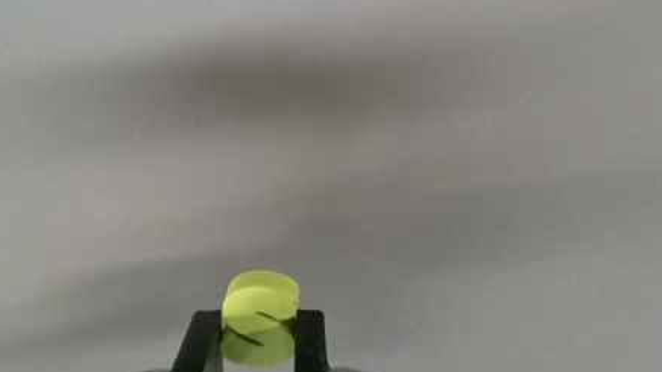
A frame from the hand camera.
[request] From where this photo was taken, how far away is the yellow letter, in mm?
[reply] 146 millimeters
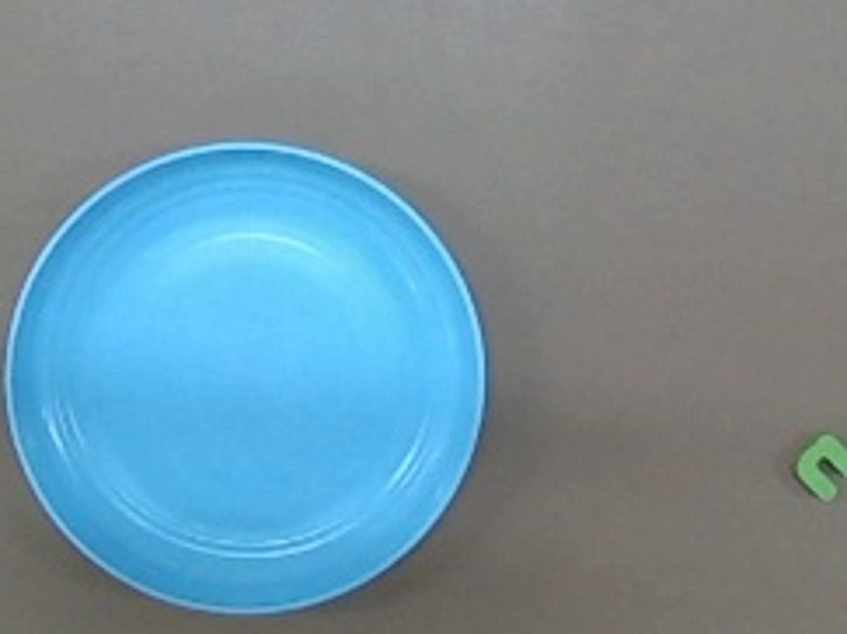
[request] From where this photo was taken, how far away is the blue plate, in mm?
[reply] 578 millimeters
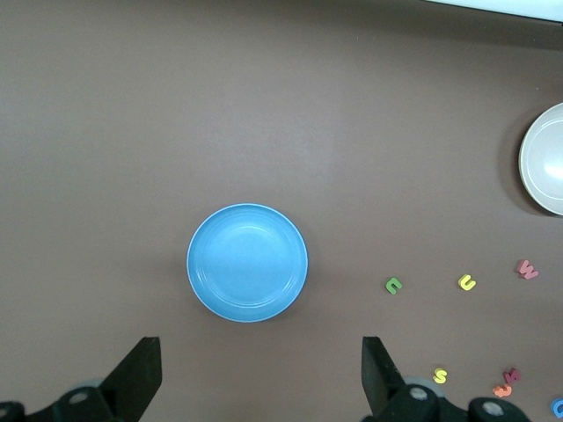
[request] From where this photo was taken, how far away is the blue plate, in mm?
[reply] 579 millimeters
